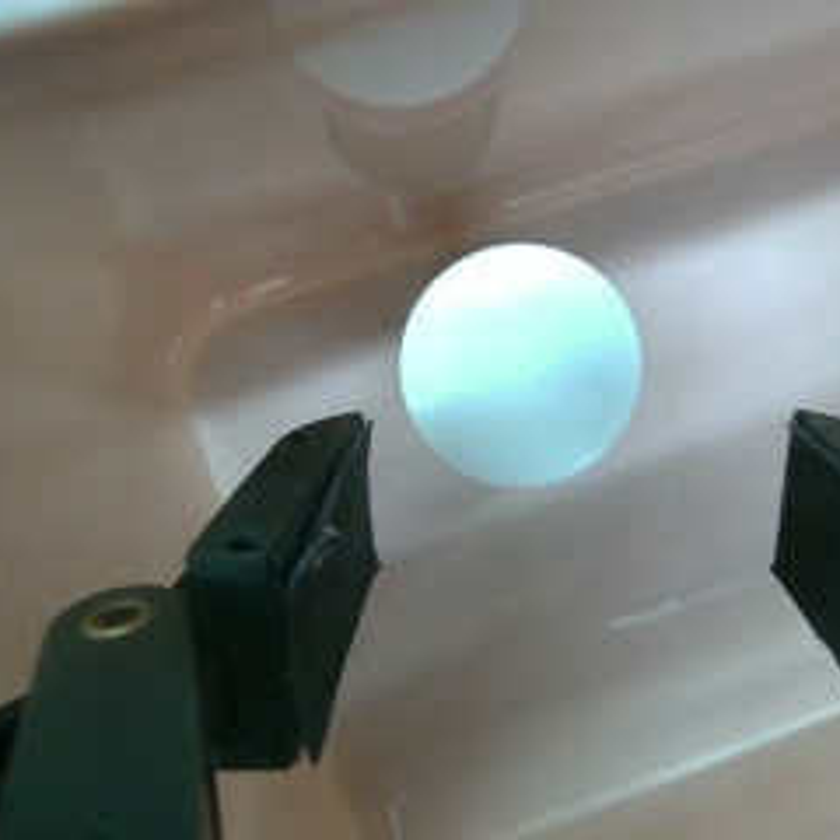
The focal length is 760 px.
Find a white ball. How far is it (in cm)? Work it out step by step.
Position in the image: (523, 362)
Edges: (400, 365), (642, 365)
Apparent size = 642 - 400 = 242 px
Physical size ≈ 4.0 cm
Depth = focal length * physical size / apparent size = 760 * 4.0 / 242 = 12.6 cm
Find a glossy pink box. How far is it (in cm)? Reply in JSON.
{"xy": [26, 316], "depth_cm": 16.5}
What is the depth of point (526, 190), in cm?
17.5
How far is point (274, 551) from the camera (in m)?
0.072
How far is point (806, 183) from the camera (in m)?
0.183
